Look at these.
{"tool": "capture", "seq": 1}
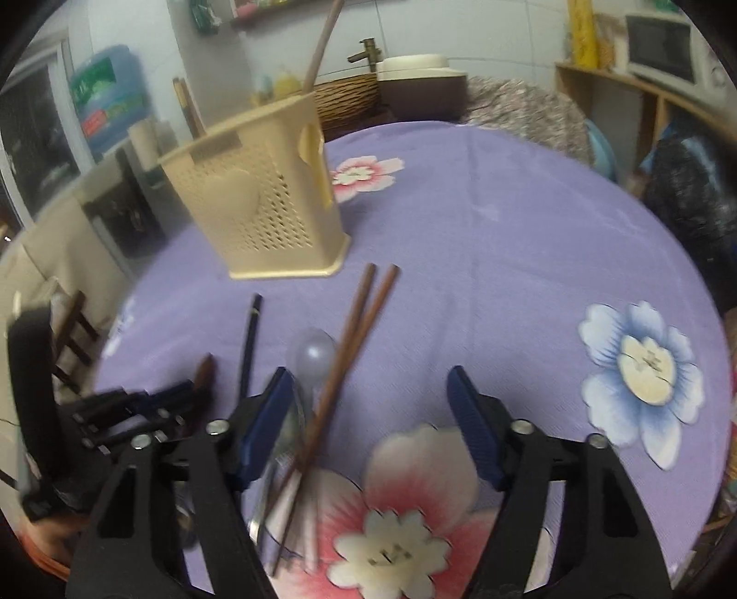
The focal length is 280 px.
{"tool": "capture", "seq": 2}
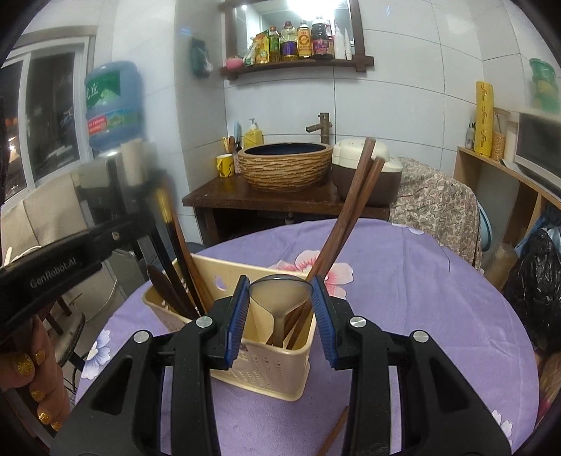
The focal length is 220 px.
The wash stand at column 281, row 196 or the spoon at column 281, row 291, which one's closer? spoon
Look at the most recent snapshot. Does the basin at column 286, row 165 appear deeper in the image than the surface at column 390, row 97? no
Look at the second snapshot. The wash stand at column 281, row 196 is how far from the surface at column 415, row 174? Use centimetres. 50.1
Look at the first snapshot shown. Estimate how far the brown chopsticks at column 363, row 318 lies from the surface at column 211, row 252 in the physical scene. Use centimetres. 25.2
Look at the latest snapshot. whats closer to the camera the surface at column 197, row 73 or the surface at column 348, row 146 surface at column 348, row 146
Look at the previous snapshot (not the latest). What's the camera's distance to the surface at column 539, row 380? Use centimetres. 15.2
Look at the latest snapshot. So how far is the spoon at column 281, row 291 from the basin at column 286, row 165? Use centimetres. 61.7
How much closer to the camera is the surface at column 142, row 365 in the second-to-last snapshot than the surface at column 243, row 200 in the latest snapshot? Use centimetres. 52.3
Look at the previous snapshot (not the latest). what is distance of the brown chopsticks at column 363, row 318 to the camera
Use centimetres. 21.5
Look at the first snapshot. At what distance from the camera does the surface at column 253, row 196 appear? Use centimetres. 20.0
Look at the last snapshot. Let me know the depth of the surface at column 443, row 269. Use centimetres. 33.6
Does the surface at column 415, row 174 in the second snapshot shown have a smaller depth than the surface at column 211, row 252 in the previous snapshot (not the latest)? no
